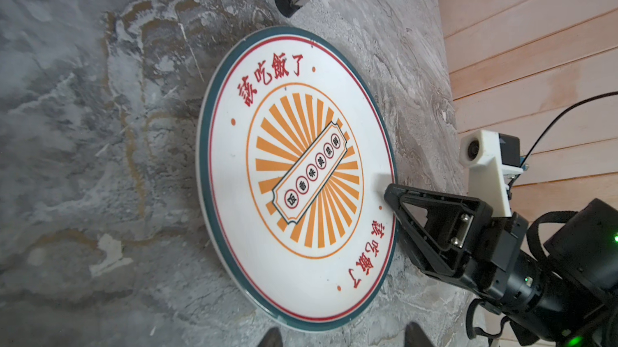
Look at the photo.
<question>Please state the horizontal and vertical adjustment that aligns the gripper's axis with the plate near (295, 166). Tell me briefly.</question>
<answer>32 mm left and 14 mm up, then it's aligned.</answer>
<question>Along the line the hand is pointing, how far ahead of the fingertips does the plate near (295, 166) lie? Tell me briefly.</question>
<answer>Looks like 102 mm.</answer>
